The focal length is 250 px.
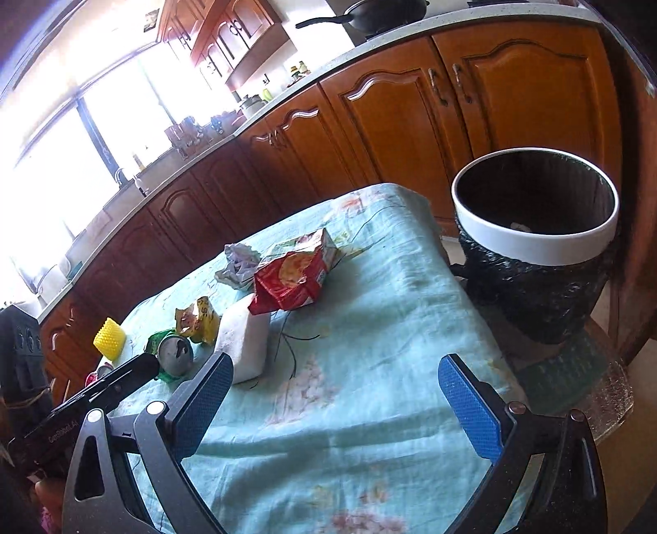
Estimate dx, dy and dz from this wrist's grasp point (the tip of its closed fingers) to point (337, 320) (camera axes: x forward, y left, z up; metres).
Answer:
(0.080, -0.002, 0.004)

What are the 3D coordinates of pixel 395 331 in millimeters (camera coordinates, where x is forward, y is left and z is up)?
(174, -44, -35)

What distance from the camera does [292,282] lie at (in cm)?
22.7

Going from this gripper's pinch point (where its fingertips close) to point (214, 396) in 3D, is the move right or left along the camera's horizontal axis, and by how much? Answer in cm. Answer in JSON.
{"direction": "left", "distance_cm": 5.0}

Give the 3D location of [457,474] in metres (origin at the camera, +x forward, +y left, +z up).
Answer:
(0.089, -0.063, -0.098)

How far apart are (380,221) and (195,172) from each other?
143.7cm

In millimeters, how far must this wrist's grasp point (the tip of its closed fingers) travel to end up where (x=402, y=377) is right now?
50

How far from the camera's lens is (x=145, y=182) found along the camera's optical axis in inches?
53.71

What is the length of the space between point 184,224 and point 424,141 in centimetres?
135.2

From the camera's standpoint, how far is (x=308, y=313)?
0.772 ft

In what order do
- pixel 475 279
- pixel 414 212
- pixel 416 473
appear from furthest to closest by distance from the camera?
pixel 414 212
pixel 475 279
pixel 416 473

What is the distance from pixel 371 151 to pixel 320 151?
0.910 feet

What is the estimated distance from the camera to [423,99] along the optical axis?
0.527 metres

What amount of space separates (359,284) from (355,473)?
0.523 feet

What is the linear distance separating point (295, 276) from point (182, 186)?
1.443 metres

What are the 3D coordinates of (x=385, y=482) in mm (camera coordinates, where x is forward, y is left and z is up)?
(105, -28, -109)

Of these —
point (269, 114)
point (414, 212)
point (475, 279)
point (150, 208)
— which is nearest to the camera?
point (475, 279)

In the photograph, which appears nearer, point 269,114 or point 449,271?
point 449,271

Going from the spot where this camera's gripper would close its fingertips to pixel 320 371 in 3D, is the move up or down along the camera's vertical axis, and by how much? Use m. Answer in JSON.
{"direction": "down", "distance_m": 0.030}

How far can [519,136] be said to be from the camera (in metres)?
0.420

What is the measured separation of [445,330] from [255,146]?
1475 mm

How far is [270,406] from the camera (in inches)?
6.94

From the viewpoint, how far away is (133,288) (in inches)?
47.01

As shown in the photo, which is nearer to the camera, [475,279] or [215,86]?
[475,279]

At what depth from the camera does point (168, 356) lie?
241 mm

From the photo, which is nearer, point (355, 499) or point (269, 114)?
point (355, 499)

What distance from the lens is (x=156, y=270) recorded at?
1.269 m
